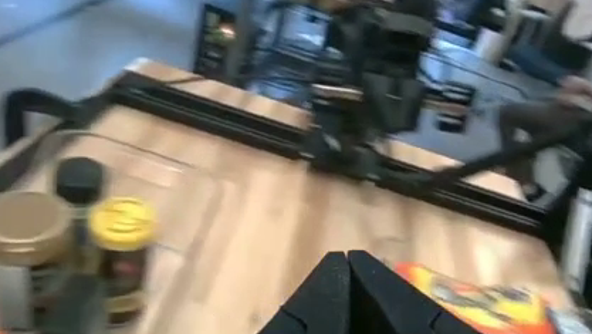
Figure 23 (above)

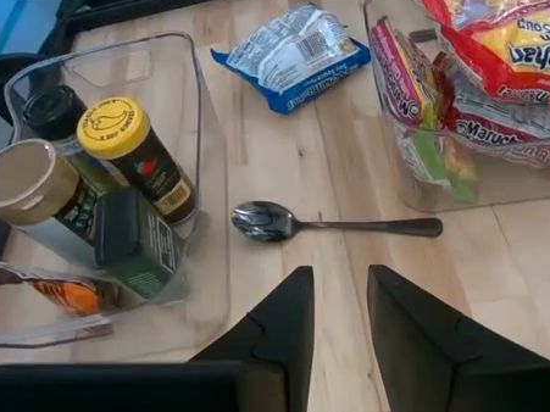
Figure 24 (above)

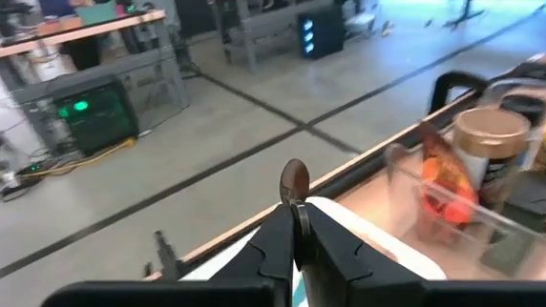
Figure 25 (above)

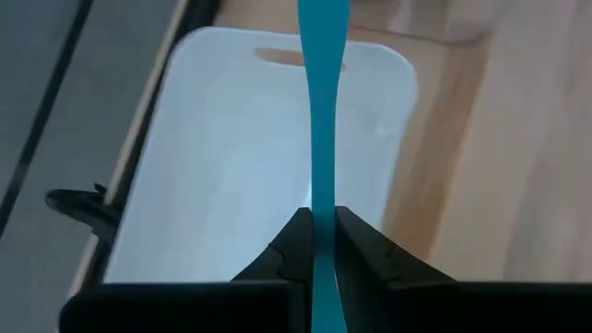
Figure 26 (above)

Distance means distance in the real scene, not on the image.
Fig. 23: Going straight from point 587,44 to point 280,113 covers 321.8 centimeters.
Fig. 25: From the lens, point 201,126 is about 255.7 centimeters away.
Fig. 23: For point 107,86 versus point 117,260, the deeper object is point 107,86.
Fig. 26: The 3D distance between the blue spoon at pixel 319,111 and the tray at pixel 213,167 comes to 15.3 centimeters.
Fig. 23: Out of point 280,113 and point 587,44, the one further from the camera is point 587,44.
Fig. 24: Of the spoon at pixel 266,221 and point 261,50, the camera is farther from point 261,50.
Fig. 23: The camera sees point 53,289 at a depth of 35.4 centimeters.
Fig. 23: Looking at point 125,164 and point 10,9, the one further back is point 10,9.
